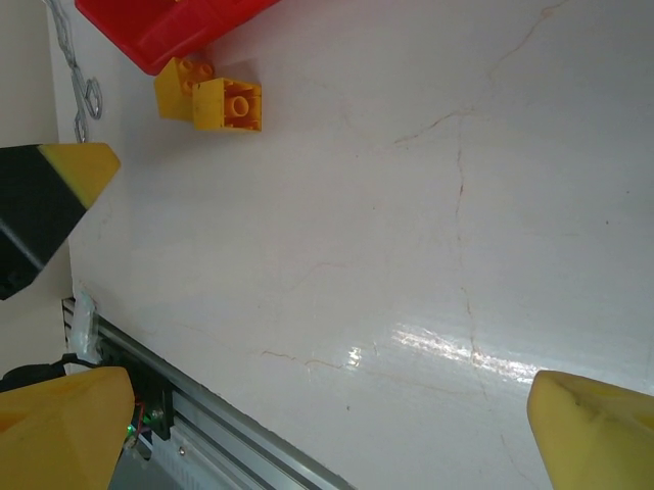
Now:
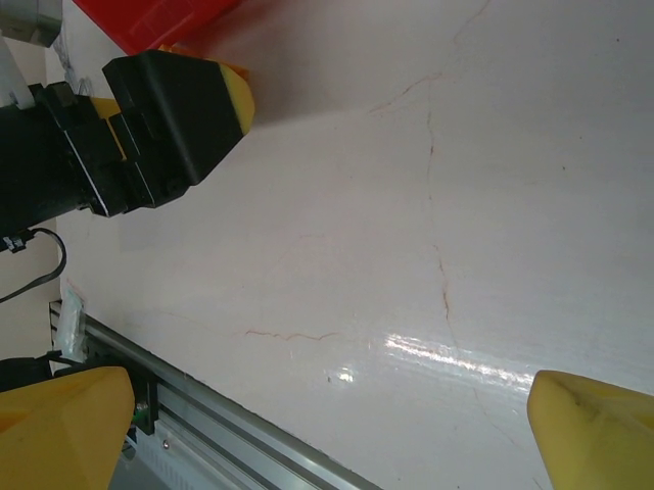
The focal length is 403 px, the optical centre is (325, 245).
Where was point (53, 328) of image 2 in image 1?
[67, 325]
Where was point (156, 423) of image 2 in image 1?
[172, 429]
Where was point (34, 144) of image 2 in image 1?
moved
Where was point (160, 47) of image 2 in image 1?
[171, 60]
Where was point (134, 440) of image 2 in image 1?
[151, 443]
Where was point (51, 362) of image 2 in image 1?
[66, 365]
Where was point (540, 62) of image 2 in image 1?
[583, 107]
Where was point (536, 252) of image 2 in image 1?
[572, 306]
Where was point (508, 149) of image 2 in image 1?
[544, 196]
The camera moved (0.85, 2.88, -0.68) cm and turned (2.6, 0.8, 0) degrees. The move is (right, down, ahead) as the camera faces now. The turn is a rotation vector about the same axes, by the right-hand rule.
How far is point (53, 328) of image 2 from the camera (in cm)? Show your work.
In image 1: (67, 325)
Lens distortion: small
With the camera's turn undone = (67, 325) rotated by (-2.6, -0.8, 0) degrees = (56, 345)
Shift in y = 345 - 328 = 17 px
Pixels from centre = 345 - 245 = 100 px
Depth = (focal length · move down - pixels from centre · move ahead) / shift = (403 · 2.88 - 100 · (-0.68)) / 17 = (1160.64 - (-68)) / 17 = 1228.64 / 17 = 72.3 cm
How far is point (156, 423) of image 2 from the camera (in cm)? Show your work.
In image 1: (172, 429)
Lens distortion: small
With the camera's turn undone = (172, 429) rotated by (-2.6, -0.8, 0) degrees = (162, 453)
Shift in y = 453 - 423 = 30 px
Pixels from centre = 453 - 245 = 208 px
Depth = (focal length · move down - pixels from centre · move ahead) / shift = (403 · 2.88 - 208 · (-0.68)) / 30 = (1160.64 - (-141.44)) / 30 = 1302.08 / 30 = 43.4 cm
